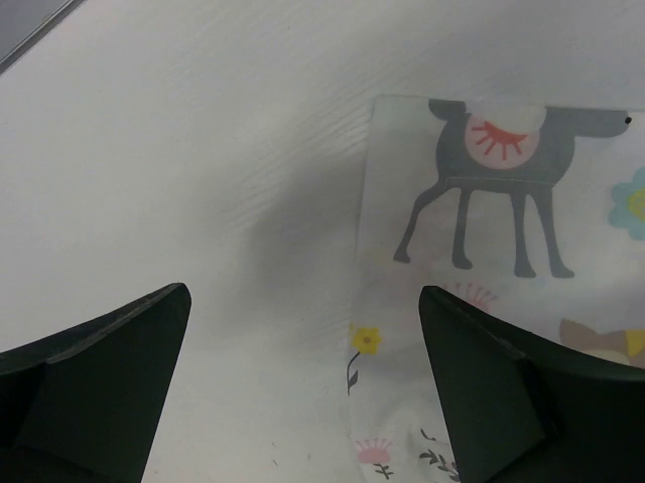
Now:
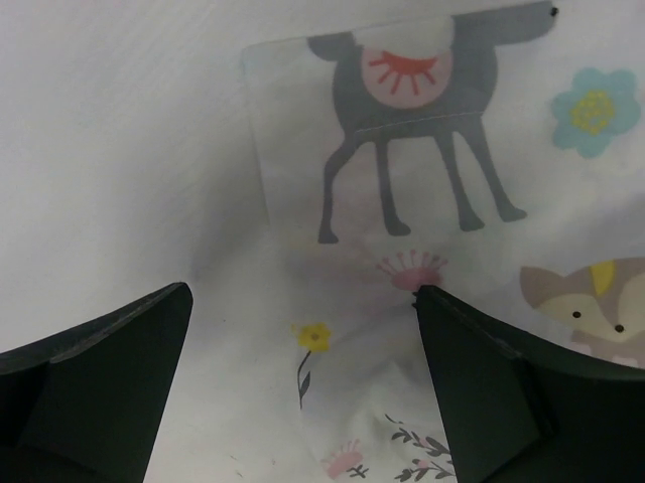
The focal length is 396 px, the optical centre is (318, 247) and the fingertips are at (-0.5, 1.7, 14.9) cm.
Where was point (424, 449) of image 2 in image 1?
[448, 473]
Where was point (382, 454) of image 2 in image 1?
[408, 466]
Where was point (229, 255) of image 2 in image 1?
[318, 255]
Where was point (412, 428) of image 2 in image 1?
[441, 450]
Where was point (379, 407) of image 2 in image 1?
[417, 418]
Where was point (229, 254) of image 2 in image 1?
[318, 254]
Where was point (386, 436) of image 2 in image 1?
[415, 452]
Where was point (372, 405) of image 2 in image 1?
[410, 413]
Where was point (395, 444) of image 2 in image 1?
[422, 462]
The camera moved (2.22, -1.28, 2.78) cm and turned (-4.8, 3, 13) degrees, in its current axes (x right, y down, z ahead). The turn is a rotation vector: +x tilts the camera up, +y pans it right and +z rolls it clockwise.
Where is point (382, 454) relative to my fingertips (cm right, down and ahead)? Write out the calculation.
In image 1: (408, 466)
Lens distortion: small
Without the rotation = (408, 466) rotated by (4.8, -3, -13) degrees = (424, 400)
Shift in y = 400 − 454 = -54 px
Pixels from centre = 400 − 247 = 153 px
Depth = (focal length × move down − pixels from centre × move ahead) / shift = (396 × (-1.28) − 153 × 2.78) / (-54) = (-506.88 − 425.34) / (-54) = -932.22 / (-54) = 17.3 cm
Right of the camera ≈ 2.8 cm
Down from the camera ≈ 9.2 cm
Offset = (right, down, depth) − fingertips = (2.8, 9.2, 17.3) − (-0.5, 1.7, 14.9) = (3.3, 7.5, 2.4) cm
If I closed now, would that point be between the fingertips? no
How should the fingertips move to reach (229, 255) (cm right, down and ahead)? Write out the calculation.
In image 1: (318, 255)
Lens distortion: small
Without the rotation = (318, 255) rotated by (4.8, -3, -13) degrees = (295, 224)
Shift in x = 295 − 229 = 66 px
Pixels from centre = 295 − 318 = -23 px
Depth = (focal length × move right − pixels from centre × move ahead) / shift = (396 × 2.22 − (-23) × 2.78) / 66 = (879.12 − (-63.94)) / 66 = 943.06 / 66 = 14.3 cm
Right of the camera = (x − centre x) × depth / focal length = (229 − 318) × 14.3 / 396 = -3.2 cm
Down from the camera = (y − centre y) × depth / focal length = (255 − 247) × 14.3 / 396 = 0.3 cm
Offset = (right, down, depth) − fingertips = (-3.2, 0.3, 14.3) − (-0.5, 1.7, 14.9) = (-2.7, -1.4, -0.6) cm
If I closed now, would that point be between the fingertips? maybe
